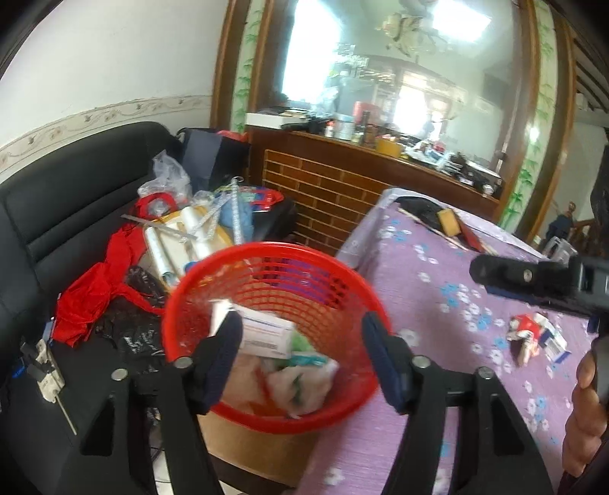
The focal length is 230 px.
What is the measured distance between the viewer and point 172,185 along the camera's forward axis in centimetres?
74.8

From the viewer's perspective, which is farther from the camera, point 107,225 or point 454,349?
point 107,225

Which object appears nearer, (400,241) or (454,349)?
(454,349)

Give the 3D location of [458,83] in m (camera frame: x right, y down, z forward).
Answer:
(0.688, -0.753, 0.647)

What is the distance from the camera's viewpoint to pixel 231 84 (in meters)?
1.00

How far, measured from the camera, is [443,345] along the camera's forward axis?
230 mm

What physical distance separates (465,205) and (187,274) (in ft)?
3.17

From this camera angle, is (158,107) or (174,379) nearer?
(174,379)

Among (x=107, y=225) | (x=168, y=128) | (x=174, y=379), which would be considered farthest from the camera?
(x=168, y=128)

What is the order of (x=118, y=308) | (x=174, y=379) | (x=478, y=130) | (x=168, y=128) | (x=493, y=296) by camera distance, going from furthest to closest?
1. (x=168, y=128)
2. (x=478, y=130)
3. (x=118, y=308)
4. (x=493, y=296)
5. (x=174, y=379)

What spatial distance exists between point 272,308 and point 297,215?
2.761ft

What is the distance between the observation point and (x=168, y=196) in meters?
0.72

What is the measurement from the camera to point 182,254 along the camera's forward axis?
2.121 feet

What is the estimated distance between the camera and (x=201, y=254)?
0.63 meters

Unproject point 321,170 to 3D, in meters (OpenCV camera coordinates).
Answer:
(0.078, -0.355, 0.943)

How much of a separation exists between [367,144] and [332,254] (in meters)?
0.54

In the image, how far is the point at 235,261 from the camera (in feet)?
0.82

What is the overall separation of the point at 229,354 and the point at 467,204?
3.242 feet

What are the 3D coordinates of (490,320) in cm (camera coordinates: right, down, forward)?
(29.8, 10.5, 27.2)

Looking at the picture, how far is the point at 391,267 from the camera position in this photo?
1.114 feet

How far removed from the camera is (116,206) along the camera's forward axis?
2.188 ft

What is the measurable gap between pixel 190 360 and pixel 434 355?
25.0 cm

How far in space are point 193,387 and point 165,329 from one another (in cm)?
11.4
